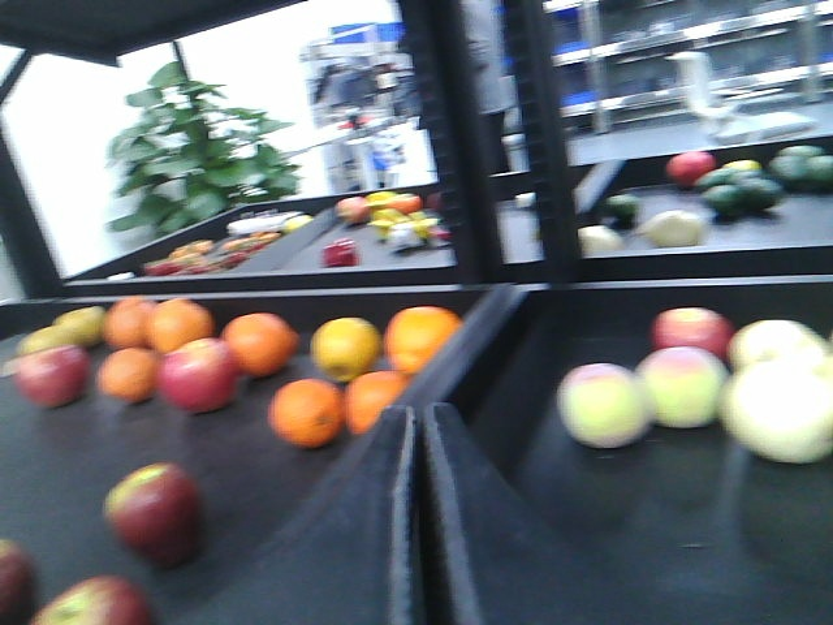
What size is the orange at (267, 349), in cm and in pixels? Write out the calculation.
Real size ≈ 9.1 cm
Edge pixels: (247, 314), (279, 369)
Size in the image = √((279 - 247)² + (369 - 314)²) = 64 px
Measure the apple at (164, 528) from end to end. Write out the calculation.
Real size ≈ 8.9 cm
Edge pixels: (136, 470), (181, 562)
Size in the image = √((181 - 136)² + (562 - 470)²) = 102 px
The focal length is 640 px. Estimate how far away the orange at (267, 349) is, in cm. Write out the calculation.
Distance = focal length · real size / size in the image = 640 · 9.1 / 64 = 91.0 cm
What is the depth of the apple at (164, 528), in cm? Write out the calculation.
Distance = focal length · real size / size in the image = 640 · 8.9 / 102 = 55.8 cm
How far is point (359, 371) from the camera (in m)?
0.831
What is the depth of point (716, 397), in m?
0.594
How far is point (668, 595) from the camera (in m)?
0.437
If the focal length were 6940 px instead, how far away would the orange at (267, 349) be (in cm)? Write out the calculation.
Distance = focal length · real size / size in the image = 6940 · 9.1 / 64 = 986.8 cm
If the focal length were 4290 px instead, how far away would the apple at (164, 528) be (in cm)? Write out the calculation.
Distance = focal length · real size / size in the image = 4290 · 8.9 / 102 = 374.3 cm
